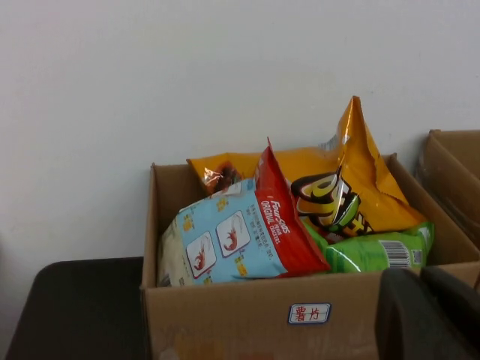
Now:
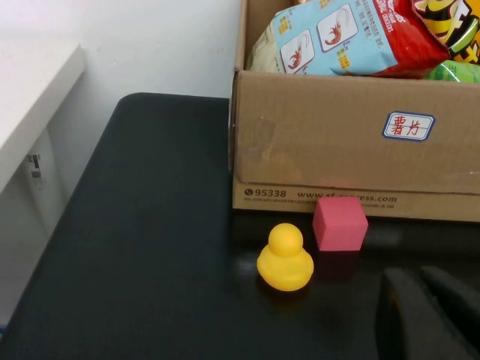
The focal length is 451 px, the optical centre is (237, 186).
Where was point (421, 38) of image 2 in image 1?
[304, 249]
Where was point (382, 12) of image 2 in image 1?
[269, 223]
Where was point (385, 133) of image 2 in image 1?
[290, 321]
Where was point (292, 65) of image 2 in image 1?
[197, 266]
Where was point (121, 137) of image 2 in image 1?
[38, 324]
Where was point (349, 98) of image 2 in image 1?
[251, 299]
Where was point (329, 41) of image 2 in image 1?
[227, 246]
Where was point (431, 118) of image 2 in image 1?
[328, 305]
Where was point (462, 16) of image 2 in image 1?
[344, 194]
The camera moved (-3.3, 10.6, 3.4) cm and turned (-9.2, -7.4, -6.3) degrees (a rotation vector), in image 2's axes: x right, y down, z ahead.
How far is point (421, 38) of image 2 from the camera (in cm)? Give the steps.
In image 1: (304, 249)
Lens distortion: small
With the camera's turn undone = (304, 249) rotated by (9.2, 7.4, 6.3) degrees = (360, 187)
Disparity in y = 187 - 38 = 149 px
Pixels from centre = 187 - 186 = 1 px
Depth = (focal length * move down - pixels from centre * move ahead) / disparity = (451 * 10.6 - 1 * 3.4) / 149 = (4780.6 - 3.4) / 149 = 4777.2 / 149 = 32.1 cm
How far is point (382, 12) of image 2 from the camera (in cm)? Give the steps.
In image 1: (269, 223)
Lens distortion: small
With the camera's turn undone = (269, 223) rotated by (9.2, 7.4, 6.3) degrees = (328, 157)
Disparity in y = 157 - 12 = 145 px
Pixels from centre = 157 - 186 = -29 px
Depth = (focal length * move down - pixels from centre * move ahead) / disparity = (451 * 10.6 - (-29) * 3.4) / 145 = (4780.6 - (-98.6)) / 145 = 4879.2 / 145 = 33.6 cm
